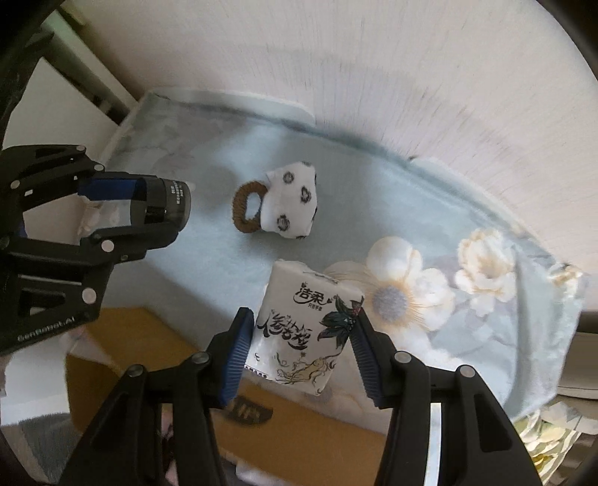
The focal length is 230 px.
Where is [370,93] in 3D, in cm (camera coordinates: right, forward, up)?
(6.6, 16.2, 14.5)

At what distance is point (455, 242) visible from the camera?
0.162m

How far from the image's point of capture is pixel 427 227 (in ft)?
0.546

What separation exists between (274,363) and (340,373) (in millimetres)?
83

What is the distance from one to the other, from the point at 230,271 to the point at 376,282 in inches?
4.48

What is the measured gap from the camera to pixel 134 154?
21.3 centimetres

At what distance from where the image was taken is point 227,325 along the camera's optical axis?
0.171m

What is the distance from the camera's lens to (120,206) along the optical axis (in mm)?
203

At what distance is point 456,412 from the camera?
0.045m

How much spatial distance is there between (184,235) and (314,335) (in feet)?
0.492

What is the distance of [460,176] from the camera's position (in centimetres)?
16.9

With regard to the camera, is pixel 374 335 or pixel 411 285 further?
pixel 411 285

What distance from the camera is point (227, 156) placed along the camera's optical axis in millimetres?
194

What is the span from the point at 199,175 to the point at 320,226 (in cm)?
12.4

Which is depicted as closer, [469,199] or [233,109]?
[469,199]

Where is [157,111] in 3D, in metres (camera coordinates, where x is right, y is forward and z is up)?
(-0.189, 0.222, 0.193)

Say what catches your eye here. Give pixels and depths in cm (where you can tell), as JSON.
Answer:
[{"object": "brown cardboard box", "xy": [299, 422], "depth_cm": 13.0}, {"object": "white spotted sock", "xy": [292, 199]}, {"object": "brown hair tie", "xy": [248, 209]}, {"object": "pale blue floral tablecloth", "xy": [467, 310], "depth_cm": 15.2}, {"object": "white tissue pack", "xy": [307, 329], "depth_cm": 9.7}]

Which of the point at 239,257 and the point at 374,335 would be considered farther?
the point at 239,257
